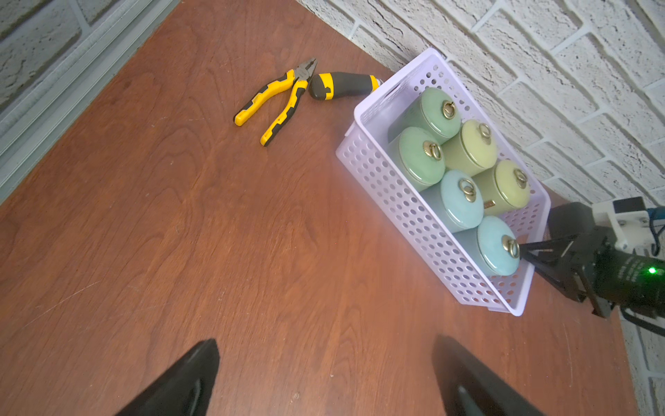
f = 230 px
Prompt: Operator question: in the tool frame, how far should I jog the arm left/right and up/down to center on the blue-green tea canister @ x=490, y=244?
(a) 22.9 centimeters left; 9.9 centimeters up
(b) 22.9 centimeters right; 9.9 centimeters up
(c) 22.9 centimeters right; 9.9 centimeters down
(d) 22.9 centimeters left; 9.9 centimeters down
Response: c

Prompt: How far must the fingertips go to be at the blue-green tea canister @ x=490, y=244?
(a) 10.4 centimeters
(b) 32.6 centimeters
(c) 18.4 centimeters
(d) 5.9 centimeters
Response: b

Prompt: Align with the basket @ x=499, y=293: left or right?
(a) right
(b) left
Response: a

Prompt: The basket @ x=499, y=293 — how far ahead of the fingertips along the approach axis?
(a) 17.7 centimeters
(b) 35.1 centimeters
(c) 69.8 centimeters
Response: a

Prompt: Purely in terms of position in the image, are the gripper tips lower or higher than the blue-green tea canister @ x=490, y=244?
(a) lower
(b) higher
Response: a

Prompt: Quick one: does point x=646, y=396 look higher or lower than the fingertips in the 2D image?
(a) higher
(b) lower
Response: b

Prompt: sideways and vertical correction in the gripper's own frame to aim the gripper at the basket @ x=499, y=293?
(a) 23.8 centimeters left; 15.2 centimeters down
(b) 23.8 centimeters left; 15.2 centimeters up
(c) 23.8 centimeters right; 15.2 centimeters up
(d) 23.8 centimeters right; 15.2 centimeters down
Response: d

